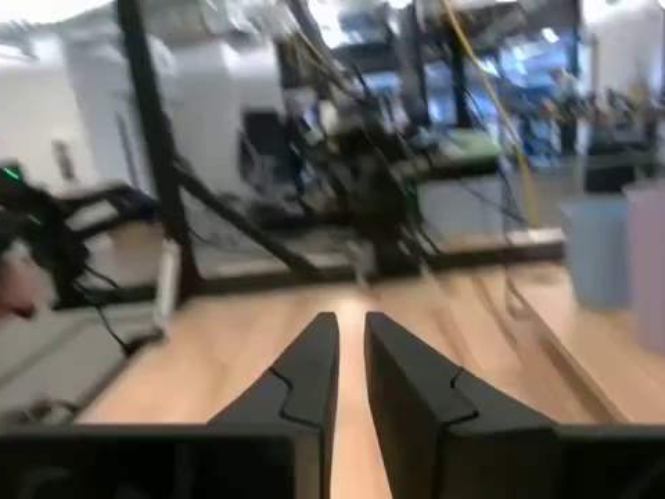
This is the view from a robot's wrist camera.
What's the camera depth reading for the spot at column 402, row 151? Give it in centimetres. 59.1 cm
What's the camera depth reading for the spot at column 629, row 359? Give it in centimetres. 37.6 cm
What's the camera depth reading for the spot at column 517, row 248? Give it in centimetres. 76.6 cm
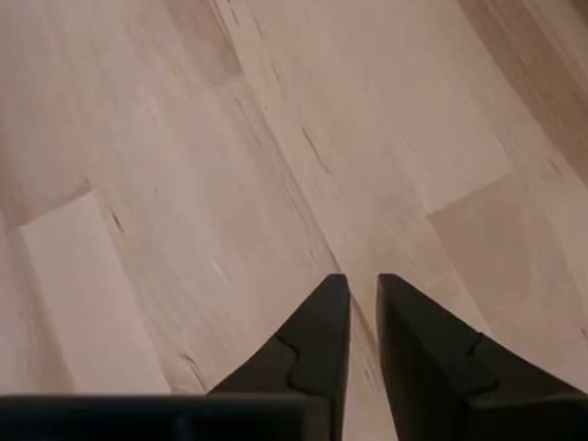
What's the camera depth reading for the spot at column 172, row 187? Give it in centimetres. 23.7 cm
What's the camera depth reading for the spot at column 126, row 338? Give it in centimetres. 22.8 cm
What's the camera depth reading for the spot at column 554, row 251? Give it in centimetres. 20.7 cm
